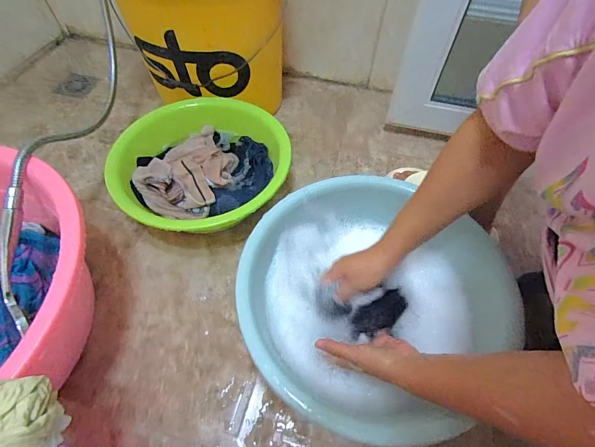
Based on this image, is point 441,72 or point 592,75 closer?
point 592,75

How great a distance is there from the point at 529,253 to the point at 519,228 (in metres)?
0.053

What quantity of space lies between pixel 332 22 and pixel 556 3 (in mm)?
634

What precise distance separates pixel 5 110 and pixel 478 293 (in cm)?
110.6

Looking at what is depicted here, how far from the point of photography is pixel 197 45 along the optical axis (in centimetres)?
62.8

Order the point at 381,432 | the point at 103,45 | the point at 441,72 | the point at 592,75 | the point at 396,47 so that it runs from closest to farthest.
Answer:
the point at 592,75
the point at 381,432
the point at 441,72
the point at 396,47
the point at 103,45

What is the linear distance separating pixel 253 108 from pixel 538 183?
556 millimetres

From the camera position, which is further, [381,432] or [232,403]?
[232,403]

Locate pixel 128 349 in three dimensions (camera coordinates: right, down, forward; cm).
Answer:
(-26.5, 19.8, 52.3)

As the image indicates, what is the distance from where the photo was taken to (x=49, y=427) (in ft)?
1.000

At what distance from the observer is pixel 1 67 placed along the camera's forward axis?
86.3 cm

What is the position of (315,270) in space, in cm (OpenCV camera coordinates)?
(3.1, 8.2, 58.6)

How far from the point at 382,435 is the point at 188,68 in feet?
2.276

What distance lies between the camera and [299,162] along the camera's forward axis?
2.500 ft

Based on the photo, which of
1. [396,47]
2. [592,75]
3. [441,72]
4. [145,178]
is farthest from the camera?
[396,47]

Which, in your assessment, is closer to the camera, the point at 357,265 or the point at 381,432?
the point at 381,432

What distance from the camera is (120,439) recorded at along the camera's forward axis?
463mm

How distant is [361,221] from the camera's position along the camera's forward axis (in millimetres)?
606

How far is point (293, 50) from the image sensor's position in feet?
2.793

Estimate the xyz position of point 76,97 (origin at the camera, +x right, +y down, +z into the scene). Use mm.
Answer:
(-572, -325, 864)

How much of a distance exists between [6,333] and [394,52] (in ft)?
3.079

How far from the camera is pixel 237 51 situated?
0.652 meters

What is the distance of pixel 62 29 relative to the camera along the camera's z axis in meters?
0.929
